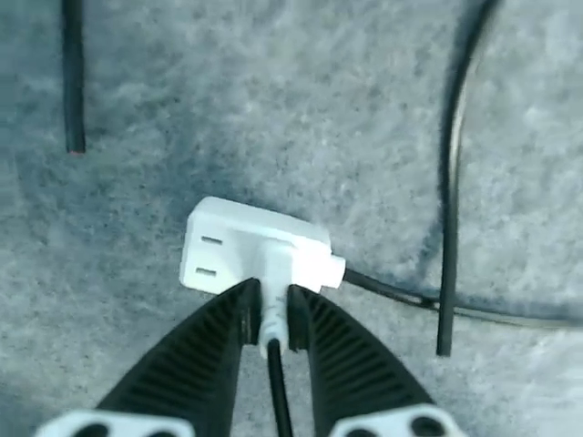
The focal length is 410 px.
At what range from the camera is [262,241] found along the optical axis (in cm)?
15.1

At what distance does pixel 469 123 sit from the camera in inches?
5.68

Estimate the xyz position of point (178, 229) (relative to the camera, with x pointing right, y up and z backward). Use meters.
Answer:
(-0.049, -0.004, -0.164)

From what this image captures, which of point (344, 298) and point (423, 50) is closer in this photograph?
point (423, 50)

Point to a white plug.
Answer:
[271,268]

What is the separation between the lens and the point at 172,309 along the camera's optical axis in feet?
0.59

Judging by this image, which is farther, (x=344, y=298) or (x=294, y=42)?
(x=344, y=298)

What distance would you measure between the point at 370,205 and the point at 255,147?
0.05 m

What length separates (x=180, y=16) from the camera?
132mm

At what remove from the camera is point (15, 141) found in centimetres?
14.8

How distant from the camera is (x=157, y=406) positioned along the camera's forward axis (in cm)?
8.2

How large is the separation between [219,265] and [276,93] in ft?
0.22

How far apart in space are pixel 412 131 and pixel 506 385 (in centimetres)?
13.4

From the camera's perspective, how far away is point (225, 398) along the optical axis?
0.10 metres

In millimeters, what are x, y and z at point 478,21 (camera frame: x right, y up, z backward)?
(56, 63, -131)

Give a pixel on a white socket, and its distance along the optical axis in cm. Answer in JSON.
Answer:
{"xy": [229, 238], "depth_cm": 15.1}

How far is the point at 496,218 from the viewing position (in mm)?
160

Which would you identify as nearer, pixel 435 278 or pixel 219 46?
pixel 219 46

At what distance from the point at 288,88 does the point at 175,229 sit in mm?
71
